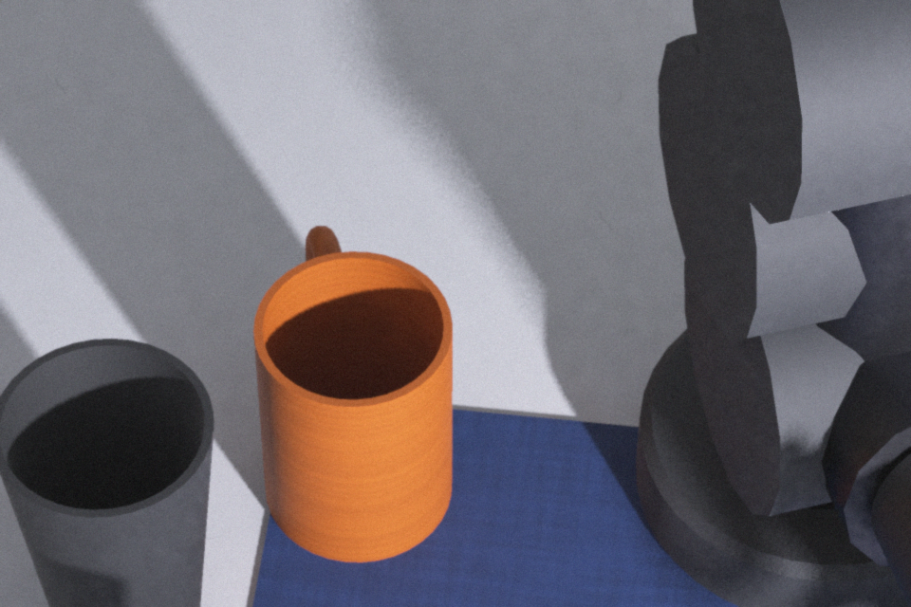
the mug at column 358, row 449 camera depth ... 105 centimetres.
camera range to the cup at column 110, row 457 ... 107 centimetres.
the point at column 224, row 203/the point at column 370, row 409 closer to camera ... The point at column 370, row 409.
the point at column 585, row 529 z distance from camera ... 111 centimetres.
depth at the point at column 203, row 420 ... 102 centimetres.
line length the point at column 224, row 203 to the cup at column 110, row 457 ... 17 centimetres.
